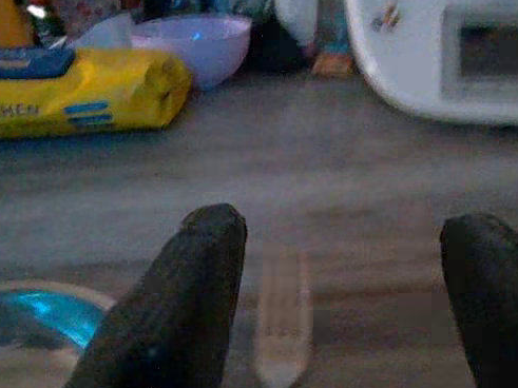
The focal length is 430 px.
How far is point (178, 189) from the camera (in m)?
0.312
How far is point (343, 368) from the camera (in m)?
0.185
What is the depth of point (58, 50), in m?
0.395
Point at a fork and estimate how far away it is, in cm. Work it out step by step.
Position in the image: (286, 308)
Edge pixels: (255, 352), (308, 356)
Size in the image = sqrt((308 - 255)^2 + (356 - 352)^2) = 53 px
Actual size ≈ 2.4 cm
Depth = focal length * actual size / size in the image = 430 * 2.4 / 53 = 19.5 cm
